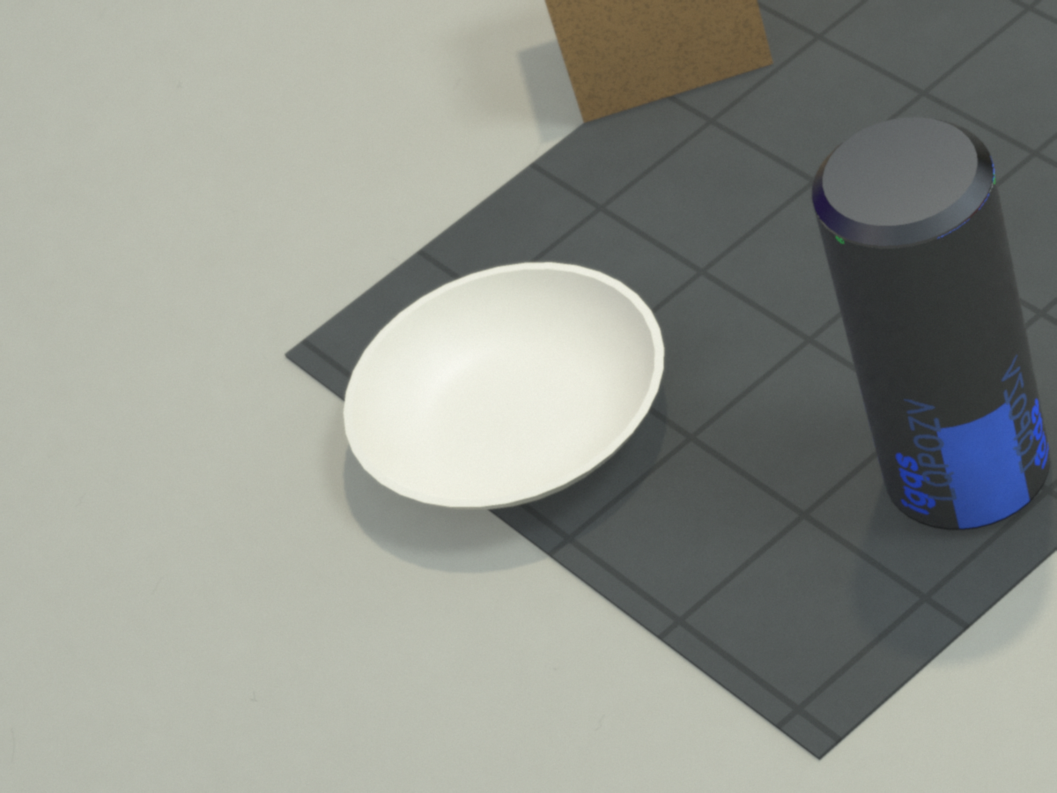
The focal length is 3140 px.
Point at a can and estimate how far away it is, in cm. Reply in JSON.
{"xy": [934, 320], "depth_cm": 91.4}
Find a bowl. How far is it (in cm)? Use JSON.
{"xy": [504, 386], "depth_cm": 107.4}
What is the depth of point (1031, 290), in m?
1.049
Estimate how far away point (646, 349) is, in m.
1.051
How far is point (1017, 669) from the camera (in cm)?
94.6
